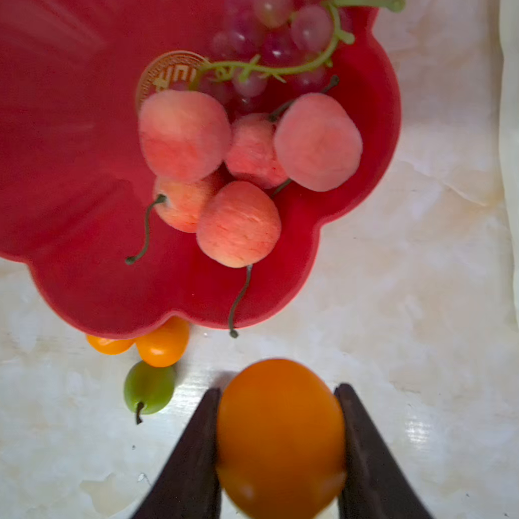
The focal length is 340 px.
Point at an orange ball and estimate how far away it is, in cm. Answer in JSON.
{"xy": [280, 428], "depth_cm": 7.3}
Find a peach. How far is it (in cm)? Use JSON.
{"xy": [317, 139], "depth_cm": 14.2}
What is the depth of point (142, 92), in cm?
22.1
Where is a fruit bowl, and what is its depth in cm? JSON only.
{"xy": [56, 9], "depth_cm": 20.5}
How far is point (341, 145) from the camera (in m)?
0.143
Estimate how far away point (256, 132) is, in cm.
17.1
